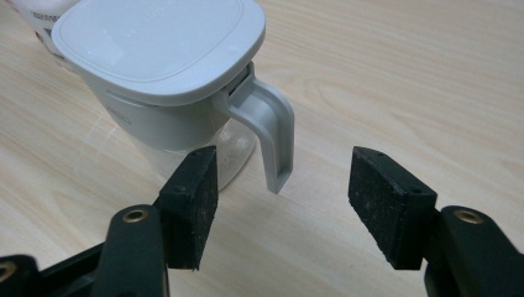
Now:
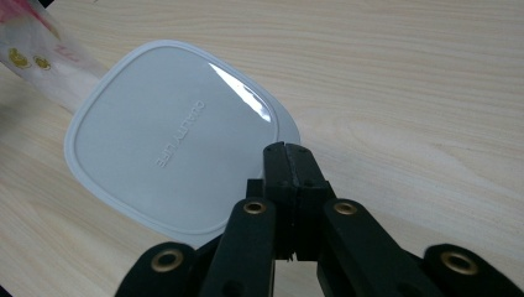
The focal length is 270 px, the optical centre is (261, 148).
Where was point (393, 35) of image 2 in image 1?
[369, 20]
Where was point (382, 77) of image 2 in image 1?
[355, 52]
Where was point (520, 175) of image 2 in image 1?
[462, 148]
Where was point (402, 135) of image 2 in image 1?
[366, 103]
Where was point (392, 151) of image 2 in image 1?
[355, 115]
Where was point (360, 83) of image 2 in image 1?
[334, 54]
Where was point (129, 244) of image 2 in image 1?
[63, 169]
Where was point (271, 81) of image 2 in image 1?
hidden
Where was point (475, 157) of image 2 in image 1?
[427, 130]
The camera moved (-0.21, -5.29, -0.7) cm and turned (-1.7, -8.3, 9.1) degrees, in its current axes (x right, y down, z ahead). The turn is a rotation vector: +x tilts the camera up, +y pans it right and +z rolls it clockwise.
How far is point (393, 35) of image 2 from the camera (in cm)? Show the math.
Same point in image 1: (369, 20)
Lens distortion: small
Corrected for the turn = (369, 20) rotated by (1.7, 8.3, -9.1) degrees = (395, -19)
Disparity in y = -19 - 35 = -54 px
Pixels from centre = -19 - 148 = -167 px
Depth = (focal length * move down - pixels from centre * move ahead) / disparity = (270 * (-5.29) - (-167) * (-0.7)) / (-54) = (-1428.3 - 116.9) / (-54) = -1545.2 / (-54) = 28.6 cm
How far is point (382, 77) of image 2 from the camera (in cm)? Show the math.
Same point in image 1: (355, 52)
Lens distortion: small
Corrected for the turn = (355, 52) rotated by (1.7, 8.3, -9.1) degrees = (384, 19)
Disparity in y = 19 - 77 = -58 px
Pixels from centre = 19 - 148 = -129 px
Depth = (focal length * move down - pixels from centre * move ahead) / disparity = (270 * (-5.29) - (-129) * (-0.7)) / (-58) = (-1428.3 - 90.3) / (-58) = -1518.6 / (-58) = 26.2 cm
